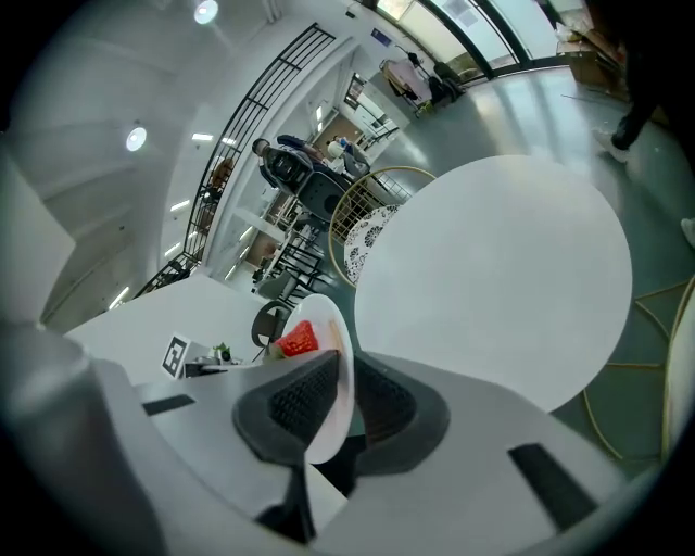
less depth (the spot at pixel (328,188) vs the spot at pixel (209,257)): spot at pixel (328,188)
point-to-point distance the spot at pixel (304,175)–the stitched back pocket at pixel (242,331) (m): can't see any stitched back pocket
the spot at pixel (489,247) depth estimate (m): 0.20
